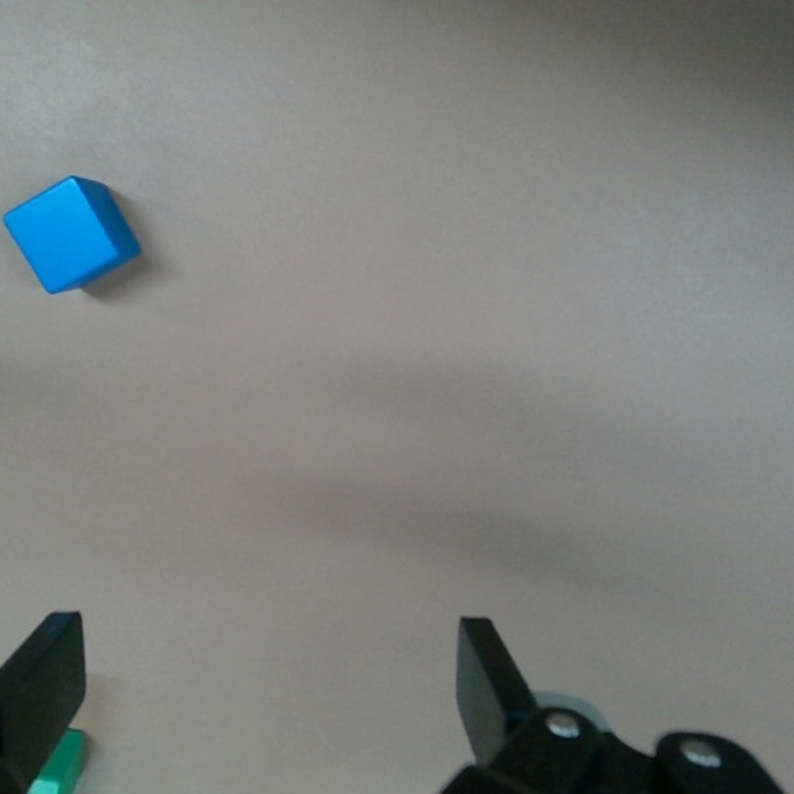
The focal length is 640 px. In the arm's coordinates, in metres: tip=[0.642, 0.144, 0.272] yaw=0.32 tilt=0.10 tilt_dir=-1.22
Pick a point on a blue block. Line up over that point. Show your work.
Blue block: at (71, 232)
Spot straight below the gripper: (298, 399)
Gap right in the picture ≈ -0.124 m
Gap up in the picture ≈ 0.110 m
Picture right, in the arm's axes = (cos(yaw), sin(yaw)) = (cos(0.32), sin(0.32)) = (0.949, 0.315)
Picture up, in the arm's axes = (-sin(yaw), cos(yaw)) = (-0.315, 0.949)
Move = gap right · picture right + gap up · picture up = -0.124 · (0.949, 0.315) + 0.110 · (-0.315, 0.949) = (-0.152, 0.065) m
Target = tip + move = (0.642, 0.144) + (-0.152, 0.065) = (0.490, 0.209) m
Length of the move = √((-0.152)² + 0.065²) = 0.165 m
Lined up before moving (within 0.02 m)? 0.165 ≥ 0.02, so no
